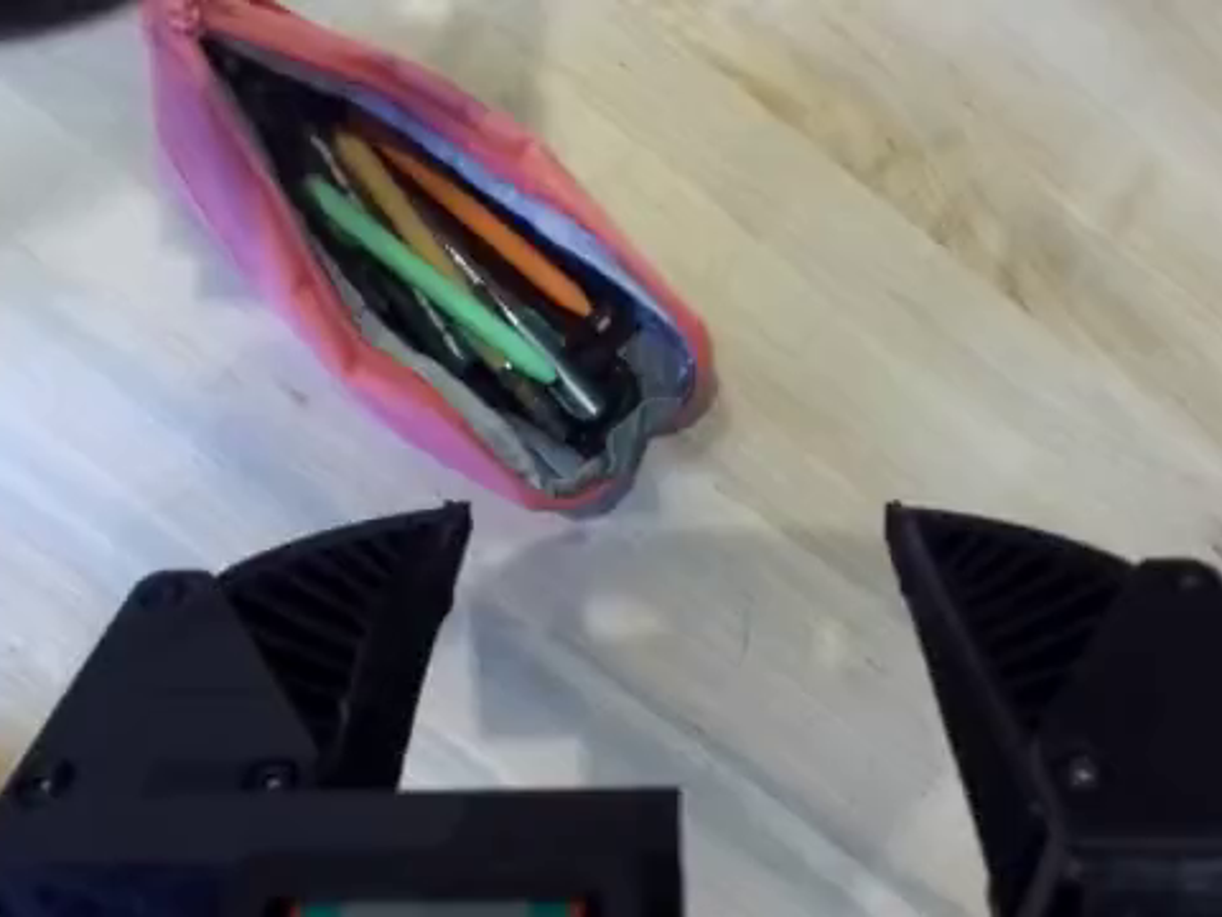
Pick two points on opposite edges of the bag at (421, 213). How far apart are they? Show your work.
Real size ≈ 9.6 cm
Edges: (296, 328), (518, 125)
Size in pixels = √((518 - 296)² + (328 - 125)²) = 301 px
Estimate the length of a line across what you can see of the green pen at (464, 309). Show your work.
Real size ≈ 11.1 cm
Edges: (306, 183), (553, 380)
Size in pixels = √((553 - 306)² + (380 - 183)²) = 316 px
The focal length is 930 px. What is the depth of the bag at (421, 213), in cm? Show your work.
Depth = focal length × real size / size in pixels = 930 × 9.6 / 301 = 29.7 cm
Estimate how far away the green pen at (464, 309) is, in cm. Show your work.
Depth = focal length × real size / size in pixels = 930 × 11.1 / 316 = 32.7 cm
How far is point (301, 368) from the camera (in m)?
0.371
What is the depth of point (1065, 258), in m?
0.399
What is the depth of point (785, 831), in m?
0.377
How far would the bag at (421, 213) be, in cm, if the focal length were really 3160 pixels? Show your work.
Depth = focal length × real size / size in pixels = 3160 × 9.6 / 301 = 100.8 cm
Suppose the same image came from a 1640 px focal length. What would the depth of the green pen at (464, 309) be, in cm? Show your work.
Depth = focal length × real size / size in pixels = 1640 × 11.1 / 316 = 57.6 cm
